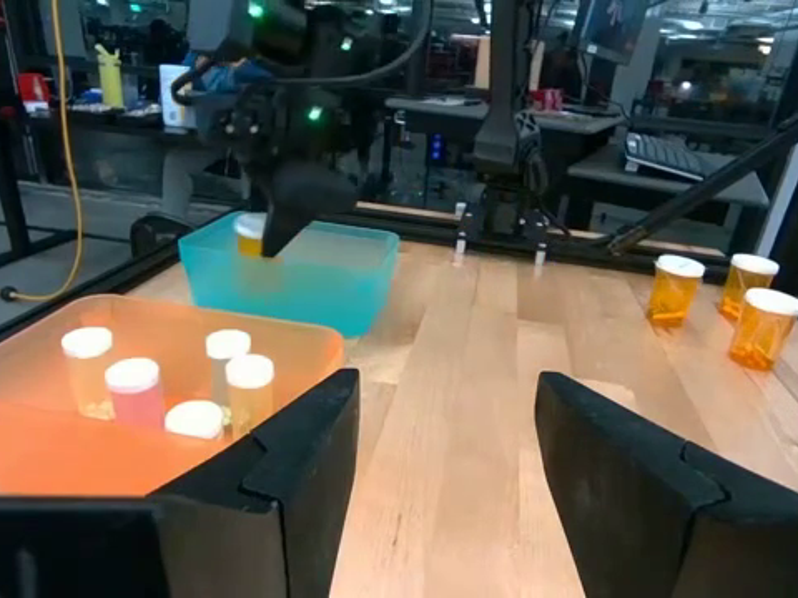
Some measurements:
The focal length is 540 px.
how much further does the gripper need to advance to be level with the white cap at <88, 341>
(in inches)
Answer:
7.7 inches.
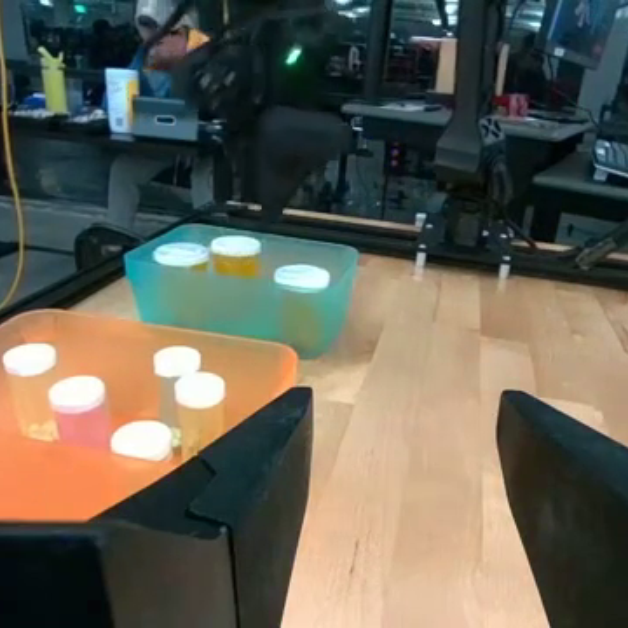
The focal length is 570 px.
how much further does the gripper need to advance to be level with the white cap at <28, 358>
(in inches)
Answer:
7.7 inches.
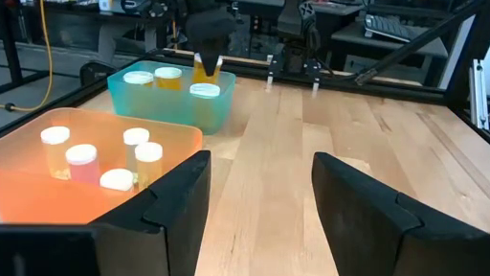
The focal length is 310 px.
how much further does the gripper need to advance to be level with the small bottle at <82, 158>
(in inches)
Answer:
6.4 inches.
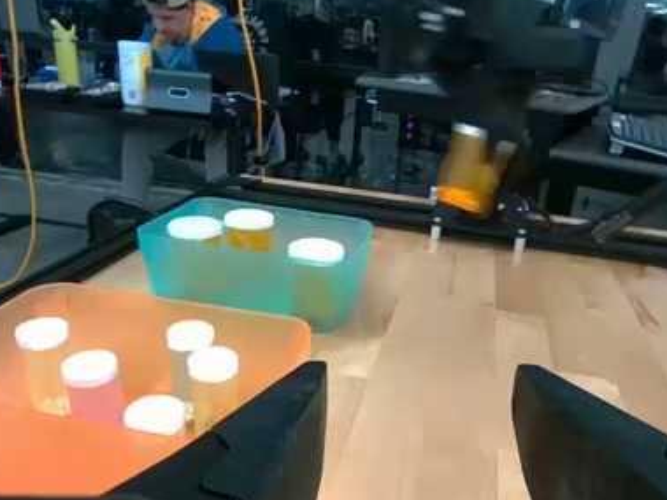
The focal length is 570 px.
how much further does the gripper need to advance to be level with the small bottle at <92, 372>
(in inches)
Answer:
6.5 inches.
